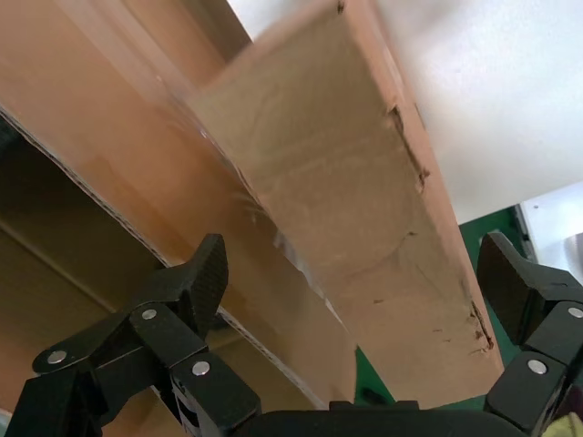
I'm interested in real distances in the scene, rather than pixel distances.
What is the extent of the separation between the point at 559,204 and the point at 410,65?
0.61 meters

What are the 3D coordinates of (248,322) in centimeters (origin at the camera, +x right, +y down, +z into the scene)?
(-2.6, 6.3, 24.1)

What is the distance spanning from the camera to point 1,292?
0.40m

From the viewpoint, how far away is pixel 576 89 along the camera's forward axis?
0.31m

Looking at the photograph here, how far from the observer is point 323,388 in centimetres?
29.0

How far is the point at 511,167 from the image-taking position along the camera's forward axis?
0.37 m

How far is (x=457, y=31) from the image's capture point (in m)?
0.30

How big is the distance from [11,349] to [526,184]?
1.701 feet

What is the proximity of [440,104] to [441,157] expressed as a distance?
5.4 centimetres

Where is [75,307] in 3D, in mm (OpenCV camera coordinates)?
(-236, 98, 450)

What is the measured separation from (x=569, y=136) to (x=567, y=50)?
79mm

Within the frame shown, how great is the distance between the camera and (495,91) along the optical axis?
0.32 metres

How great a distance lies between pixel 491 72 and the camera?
31.6cm

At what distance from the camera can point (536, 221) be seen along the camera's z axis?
30.45 inches

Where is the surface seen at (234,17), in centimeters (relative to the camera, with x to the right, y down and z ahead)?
(-4.7, -16.6, 33.3)

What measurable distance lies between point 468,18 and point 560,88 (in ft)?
0.33

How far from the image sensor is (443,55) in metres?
0.31

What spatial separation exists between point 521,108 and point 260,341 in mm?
291
